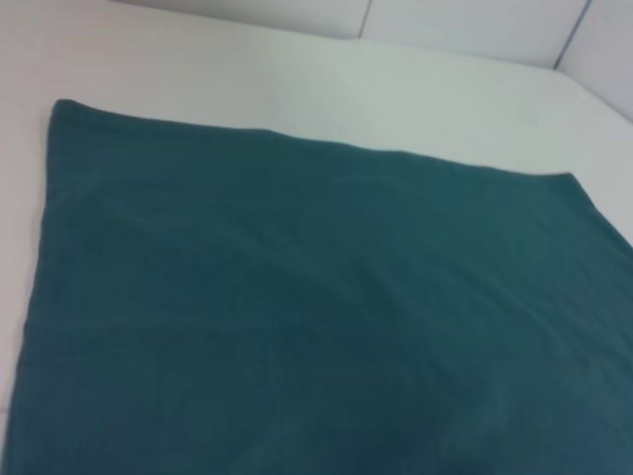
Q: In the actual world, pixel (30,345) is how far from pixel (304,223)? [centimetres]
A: I'd say 21.6 centimetres.
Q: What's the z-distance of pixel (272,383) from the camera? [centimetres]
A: Pixel (272,383) sits about 33.3 centimetres away.
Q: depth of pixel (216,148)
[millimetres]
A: Maybe 515 millimetres.
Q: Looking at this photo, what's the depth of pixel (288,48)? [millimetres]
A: The camera is 758 millimetres from pixel (288,48).
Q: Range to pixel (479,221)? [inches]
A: Roughly 21.3 inches from the viewpoint.
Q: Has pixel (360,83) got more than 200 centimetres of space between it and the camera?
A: no
